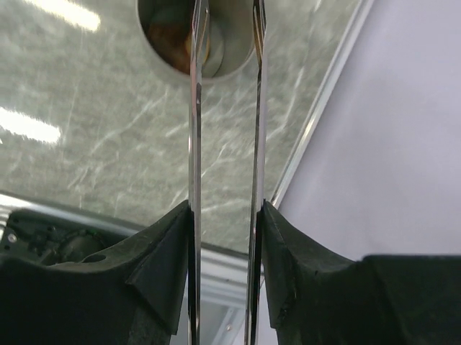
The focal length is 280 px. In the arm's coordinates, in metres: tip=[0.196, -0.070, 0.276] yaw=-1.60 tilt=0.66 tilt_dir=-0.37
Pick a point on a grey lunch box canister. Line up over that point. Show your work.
Grey lunch box canister: at (230, 50)
Where the gripper would land: (186, 137)
Gap right in the image ≈ 0.066 m
Gap up in the image ≈ 0.118 m
Image right, in the arm's axes = (cos(yaw), sin(yaw)) = (cos(-1.60), sin(-1.60)) = (-0.029, -1.000)
Image up, in the arm's axes = (-sin(yaw), cos(yaw)) = (1.000, -0.029)
Move = gap right × image right + gap up × image up = 0.066 × (-0.029, -1.000) + 0.118 × (1.000, -0.029) = (0.116, -0.069) m
Goal = tip + move = (0.196, -0.070) + (0.116, -0.069) = (0.312, -0.139) m
Distance to move = √(0.116² + (-0.069)²) = 0.135 m
Lined up before the move (within 0.02 m)? 0.135 ≥ 0.02, so no
